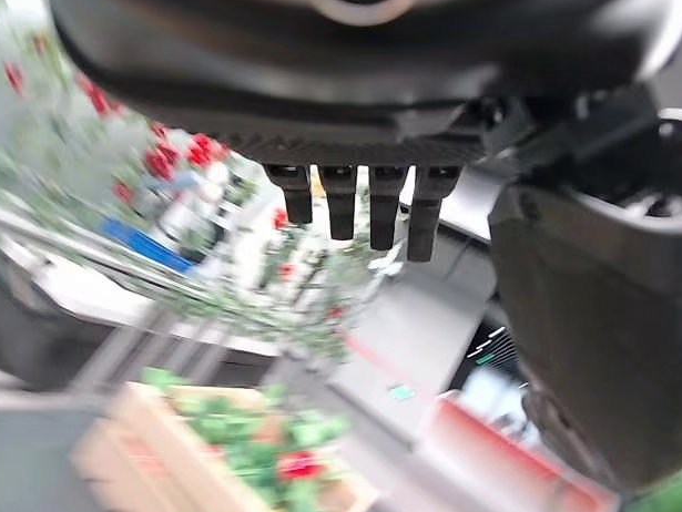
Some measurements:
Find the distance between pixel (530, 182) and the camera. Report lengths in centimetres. The depth of pixel (530, 182) is 6.3 centimetres.
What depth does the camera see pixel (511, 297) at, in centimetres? Pixel (511, 297) has a depth from the camera of 8.0 centimetres.
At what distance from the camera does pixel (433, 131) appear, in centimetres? In camera coordinates, pixel (433, 131) has a depth of 6.3 centimetres.
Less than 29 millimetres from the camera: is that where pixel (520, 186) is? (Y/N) N
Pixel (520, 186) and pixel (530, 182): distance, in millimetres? In the real scene, pixel (520, 186) and pixel (530, 182) are separated by 2 millimetres, point to point.
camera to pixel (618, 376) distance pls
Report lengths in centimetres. Pixel (618, 376) is at a depth of 6.6 centimetres.
